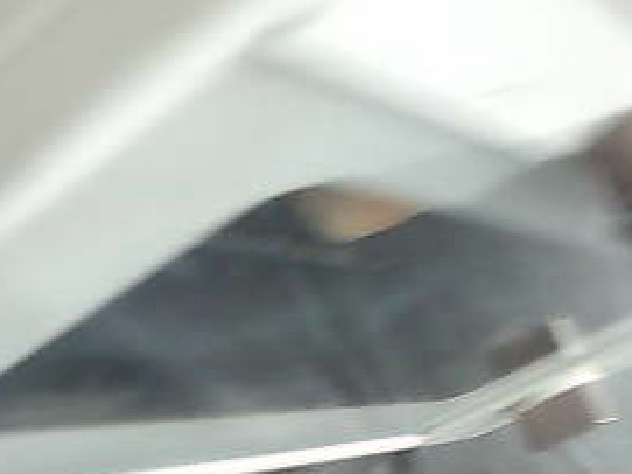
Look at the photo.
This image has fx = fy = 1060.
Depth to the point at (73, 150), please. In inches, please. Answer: Approx. 4.2 in.
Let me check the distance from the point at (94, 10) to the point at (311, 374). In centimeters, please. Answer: Approx. 16.2 cm.
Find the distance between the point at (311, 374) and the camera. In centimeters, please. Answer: Approx. 25.1 cm.
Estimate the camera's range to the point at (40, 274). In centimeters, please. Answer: Approx. 13.2 cm.
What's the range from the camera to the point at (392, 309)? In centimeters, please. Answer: Approx. 22.6 cm.
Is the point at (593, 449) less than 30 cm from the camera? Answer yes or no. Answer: No.
